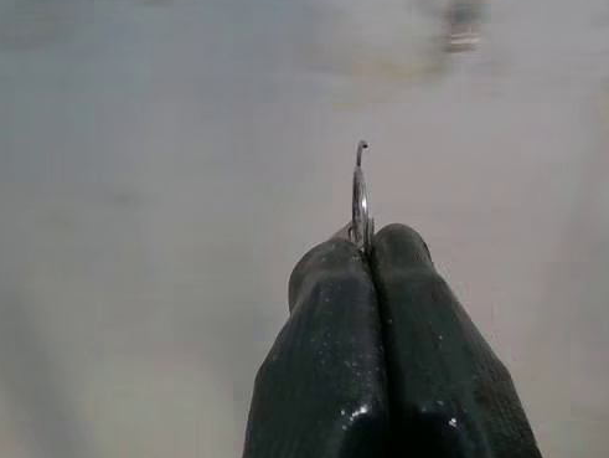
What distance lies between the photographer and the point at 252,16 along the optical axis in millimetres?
410

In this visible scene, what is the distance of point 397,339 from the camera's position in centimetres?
6.4

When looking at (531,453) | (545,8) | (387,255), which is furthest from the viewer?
(545,8)

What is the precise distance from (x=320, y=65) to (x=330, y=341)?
0.393 m

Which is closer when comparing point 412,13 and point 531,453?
point 531,453

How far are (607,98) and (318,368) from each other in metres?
0.474

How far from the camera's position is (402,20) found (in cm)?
40.2

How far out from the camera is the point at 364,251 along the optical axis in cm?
9.3

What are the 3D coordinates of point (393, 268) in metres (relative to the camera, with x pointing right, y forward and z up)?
(0.014, 0.078, -0.006)

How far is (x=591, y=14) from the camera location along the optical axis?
15.55 inches

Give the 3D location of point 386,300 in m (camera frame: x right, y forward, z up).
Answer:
(0.012, 0.072, -0.010)

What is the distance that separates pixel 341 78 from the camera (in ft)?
1.404

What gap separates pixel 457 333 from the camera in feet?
0.209

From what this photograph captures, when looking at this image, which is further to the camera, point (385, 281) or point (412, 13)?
point (412, 13)

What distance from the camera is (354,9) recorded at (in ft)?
1.313

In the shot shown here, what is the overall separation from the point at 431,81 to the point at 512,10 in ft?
0.270

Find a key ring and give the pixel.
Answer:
[360, 199]

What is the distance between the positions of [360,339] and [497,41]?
1.350ft
